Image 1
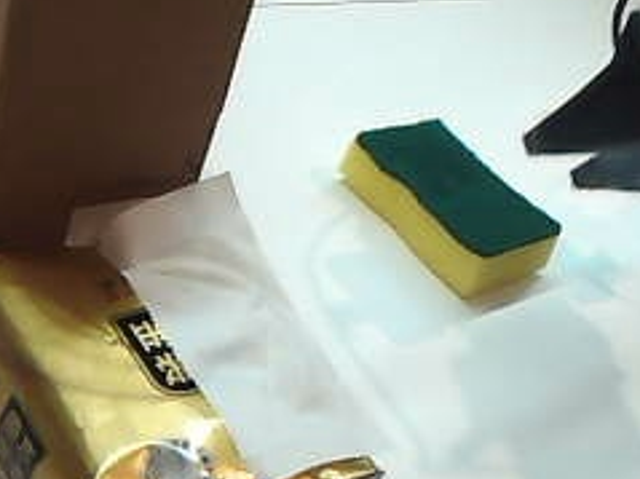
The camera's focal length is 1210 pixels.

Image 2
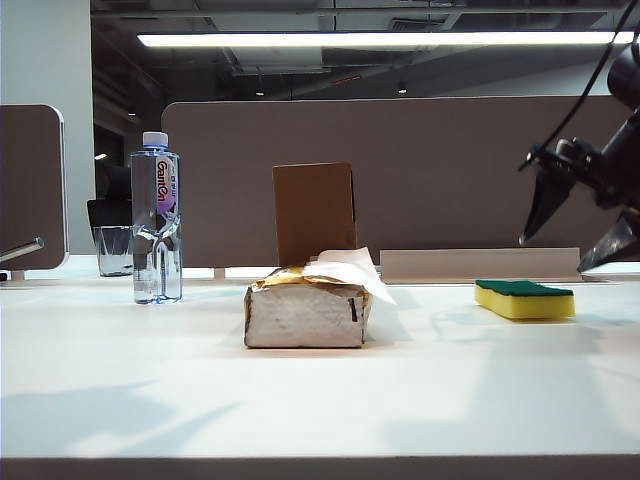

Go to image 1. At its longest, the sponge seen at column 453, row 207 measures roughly 0.115 m.
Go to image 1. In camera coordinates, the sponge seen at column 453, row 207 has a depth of 0.620 m.
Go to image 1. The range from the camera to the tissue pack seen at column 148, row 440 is 0.380 m.
